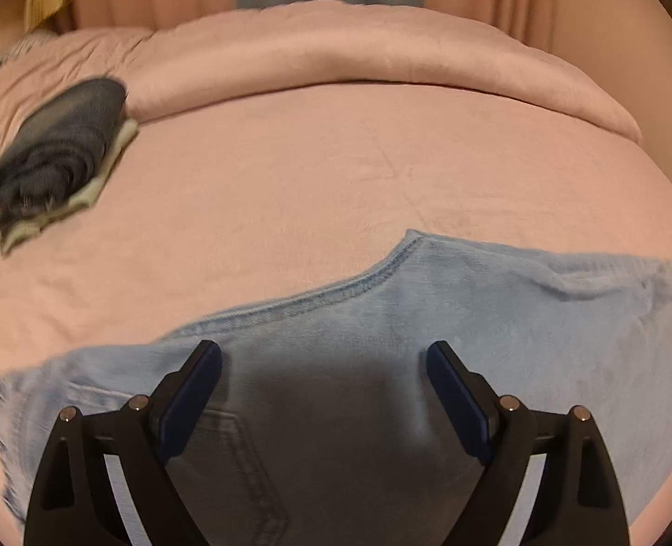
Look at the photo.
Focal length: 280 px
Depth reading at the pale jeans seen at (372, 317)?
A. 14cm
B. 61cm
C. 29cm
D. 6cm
A. 14cm
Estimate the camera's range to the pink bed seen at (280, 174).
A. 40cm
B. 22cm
B. 22cm
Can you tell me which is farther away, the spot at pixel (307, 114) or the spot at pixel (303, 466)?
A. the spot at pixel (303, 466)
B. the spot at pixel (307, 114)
B. the spot at pixel (307, 114)
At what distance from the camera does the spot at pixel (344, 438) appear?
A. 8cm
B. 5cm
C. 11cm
C. 11cm
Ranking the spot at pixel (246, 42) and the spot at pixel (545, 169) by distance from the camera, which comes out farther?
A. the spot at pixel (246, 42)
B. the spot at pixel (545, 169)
A. the spot at pixel (246, 42)
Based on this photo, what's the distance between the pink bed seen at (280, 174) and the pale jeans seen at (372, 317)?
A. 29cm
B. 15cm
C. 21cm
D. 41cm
B. 15cm
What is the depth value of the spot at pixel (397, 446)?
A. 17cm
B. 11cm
B. 11cm
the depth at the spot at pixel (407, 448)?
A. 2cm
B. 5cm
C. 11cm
C. 11cm
